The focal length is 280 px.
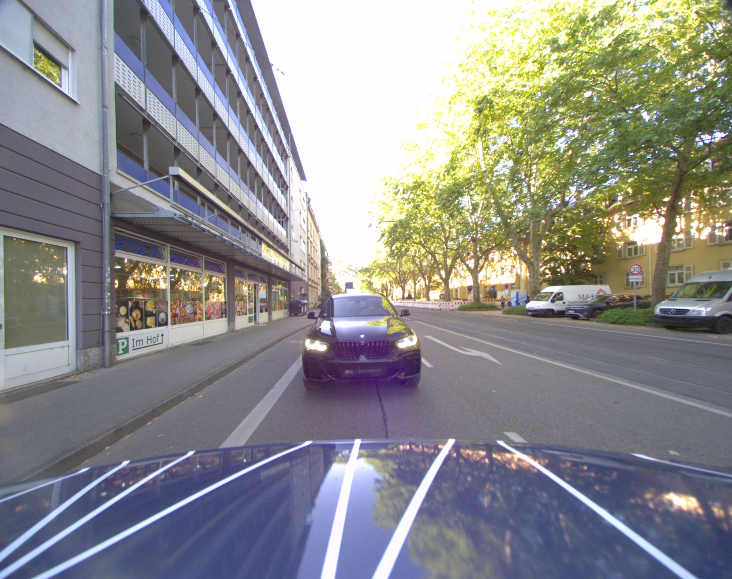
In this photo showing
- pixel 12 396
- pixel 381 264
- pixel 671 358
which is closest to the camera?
pixel 12 396

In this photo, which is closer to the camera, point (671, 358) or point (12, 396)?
point (12, 396)

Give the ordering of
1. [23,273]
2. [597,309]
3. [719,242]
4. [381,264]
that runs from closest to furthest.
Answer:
[23,273] → [597,309] → [719,242] → [381,264]

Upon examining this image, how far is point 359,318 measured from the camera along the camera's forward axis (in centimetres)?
747

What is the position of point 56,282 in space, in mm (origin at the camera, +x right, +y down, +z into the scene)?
(-5496, -111, 4771)

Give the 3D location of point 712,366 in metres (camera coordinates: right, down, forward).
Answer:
(7.58, 1.70, 6.23)

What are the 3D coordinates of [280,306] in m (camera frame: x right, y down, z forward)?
(-6.64, 1.32, 21.14)

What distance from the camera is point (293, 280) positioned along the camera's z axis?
76.7 feet

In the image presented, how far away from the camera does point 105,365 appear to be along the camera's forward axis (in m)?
5.37

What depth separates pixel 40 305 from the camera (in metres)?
4.50

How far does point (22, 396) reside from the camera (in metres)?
4.10

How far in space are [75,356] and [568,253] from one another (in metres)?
43.8

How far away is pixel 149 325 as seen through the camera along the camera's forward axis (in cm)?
699

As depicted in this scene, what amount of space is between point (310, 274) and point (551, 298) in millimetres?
28684

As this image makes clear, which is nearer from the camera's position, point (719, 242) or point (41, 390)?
point (41, 390)

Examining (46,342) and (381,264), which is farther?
(381,264)

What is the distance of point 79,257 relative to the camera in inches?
200

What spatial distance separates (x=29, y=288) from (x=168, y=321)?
3.50m

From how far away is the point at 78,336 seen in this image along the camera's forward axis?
16.2ft

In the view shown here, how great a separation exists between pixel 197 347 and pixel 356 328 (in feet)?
21.9

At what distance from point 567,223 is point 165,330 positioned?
37.3 metres

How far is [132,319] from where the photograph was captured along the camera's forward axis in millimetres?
6424

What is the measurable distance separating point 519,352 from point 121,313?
10294mm
